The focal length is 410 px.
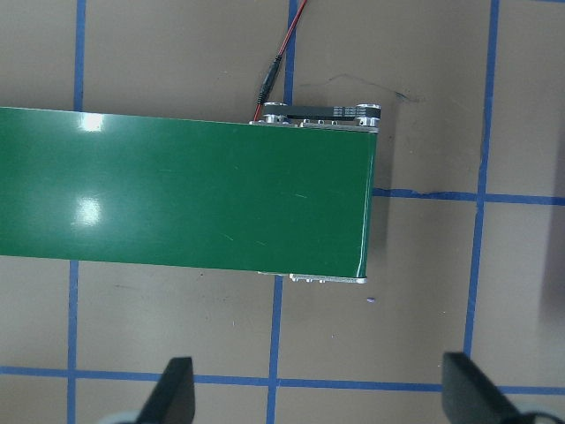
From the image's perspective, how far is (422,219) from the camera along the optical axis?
1.607 ft

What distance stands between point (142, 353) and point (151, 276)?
0.316 feet

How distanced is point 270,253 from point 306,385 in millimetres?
195

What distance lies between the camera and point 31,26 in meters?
0.462

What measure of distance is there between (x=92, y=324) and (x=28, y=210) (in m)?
0.160

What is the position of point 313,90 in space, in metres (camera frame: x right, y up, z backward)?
(0.032, 0.141, -0.476)

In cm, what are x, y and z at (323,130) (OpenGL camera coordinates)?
(3.7, 8.1, -40.9)

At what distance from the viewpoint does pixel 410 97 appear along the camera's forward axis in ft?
1.571

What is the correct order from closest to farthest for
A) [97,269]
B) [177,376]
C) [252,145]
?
[177,376] → [252,145] → [97,269]

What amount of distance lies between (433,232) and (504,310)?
0.434 feet

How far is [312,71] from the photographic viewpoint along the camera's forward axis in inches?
18.66

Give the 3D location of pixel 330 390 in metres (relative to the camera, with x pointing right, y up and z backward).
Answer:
(0.055, -0.221, -0.503)

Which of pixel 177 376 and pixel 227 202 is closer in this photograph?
pixel 177 376

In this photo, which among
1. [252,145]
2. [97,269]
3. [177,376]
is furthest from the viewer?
[97,269]

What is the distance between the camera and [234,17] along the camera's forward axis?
467 mm

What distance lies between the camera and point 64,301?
19.15 inches

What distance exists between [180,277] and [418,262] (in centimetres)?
28.6

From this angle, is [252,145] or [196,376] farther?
[196,376]

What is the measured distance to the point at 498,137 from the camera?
1.591 feet

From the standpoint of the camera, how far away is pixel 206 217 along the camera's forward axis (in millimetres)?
415

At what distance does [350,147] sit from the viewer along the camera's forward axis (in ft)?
1.350

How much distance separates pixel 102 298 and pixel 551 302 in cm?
54.6
